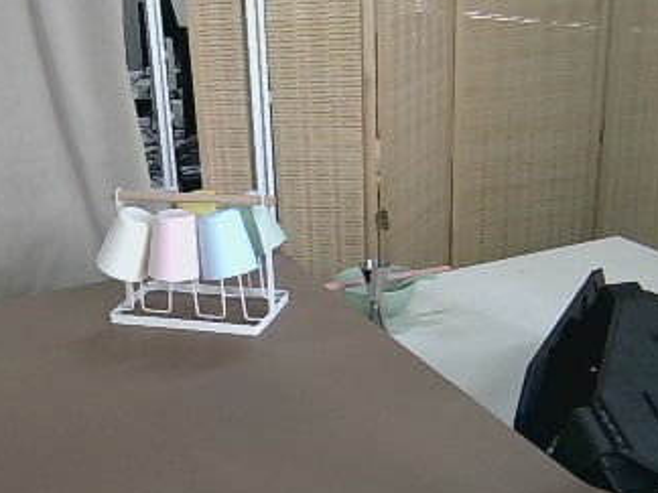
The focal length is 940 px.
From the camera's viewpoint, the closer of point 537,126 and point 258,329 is point 258,329.
